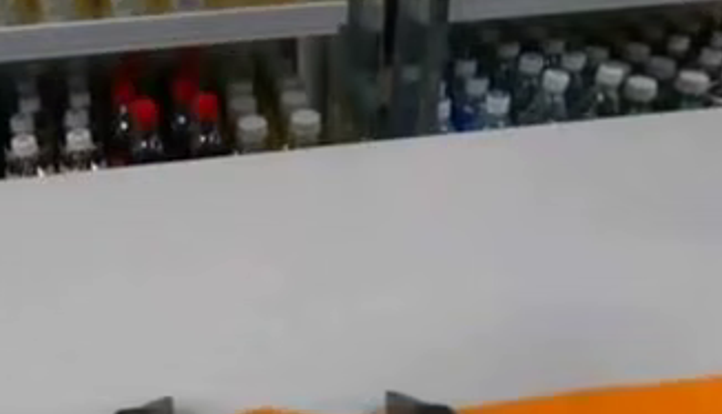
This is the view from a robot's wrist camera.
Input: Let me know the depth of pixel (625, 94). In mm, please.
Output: 1102
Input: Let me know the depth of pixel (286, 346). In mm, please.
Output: 261
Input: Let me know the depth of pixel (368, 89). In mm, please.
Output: 886
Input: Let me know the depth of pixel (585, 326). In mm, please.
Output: 285
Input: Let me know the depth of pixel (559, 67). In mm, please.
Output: 1121
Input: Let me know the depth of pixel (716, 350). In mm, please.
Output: 280
